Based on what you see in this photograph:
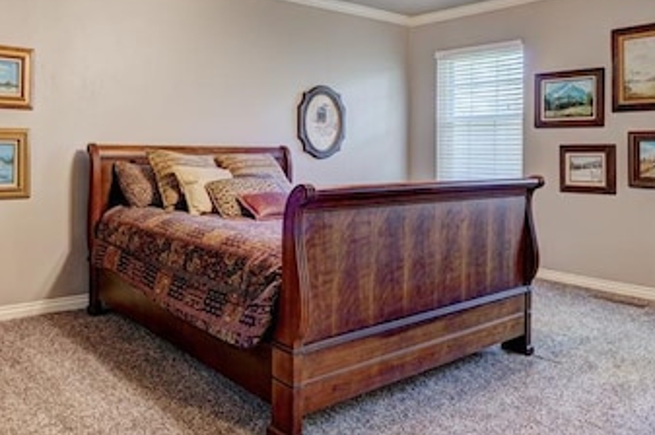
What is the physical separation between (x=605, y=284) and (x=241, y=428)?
3.56 meters

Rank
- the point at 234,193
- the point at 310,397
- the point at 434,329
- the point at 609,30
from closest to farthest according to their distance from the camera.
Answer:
the point at 310,397
the point at 434,329
the point at 234,193
the point at 609,30

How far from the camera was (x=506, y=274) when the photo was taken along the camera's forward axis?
10.7ft

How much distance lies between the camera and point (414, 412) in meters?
2.64

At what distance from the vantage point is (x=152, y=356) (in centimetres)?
323

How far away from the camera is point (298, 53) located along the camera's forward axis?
5.22 m

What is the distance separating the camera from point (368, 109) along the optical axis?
5.87 m

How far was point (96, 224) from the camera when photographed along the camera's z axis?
3.96 metres

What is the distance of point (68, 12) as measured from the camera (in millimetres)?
3892

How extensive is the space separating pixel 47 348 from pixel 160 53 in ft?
7.45

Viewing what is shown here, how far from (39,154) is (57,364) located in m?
1.53

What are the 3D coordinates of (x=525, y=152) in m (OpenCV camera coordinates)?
(1.79, -0.60, 5.31)

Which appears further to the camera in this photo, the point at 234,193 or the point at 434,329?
the point at 234,193

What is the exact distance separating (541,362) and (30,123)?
3491mm

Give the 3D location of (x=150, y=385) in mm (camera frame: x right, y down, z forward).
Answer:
(-851, 796, 2844)

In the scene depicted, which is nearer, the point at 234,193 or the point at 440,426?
the point at 440,426

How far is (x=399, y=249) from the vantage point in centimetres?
267

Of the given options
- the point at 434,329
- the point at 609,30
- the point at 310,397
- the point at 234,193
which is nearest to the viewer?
the point at 310,397

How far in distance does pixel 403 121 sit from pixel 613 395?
12.8ft

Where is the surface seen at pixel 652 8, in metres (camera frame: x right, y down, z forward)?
(2.47, -1.60, 4.41)

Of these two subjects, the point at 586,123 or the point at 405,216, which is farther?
the point at 586,123

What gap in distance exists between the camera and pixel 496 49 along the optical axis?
5.37 m

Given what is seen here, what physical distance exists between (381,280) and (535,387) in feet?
3.22
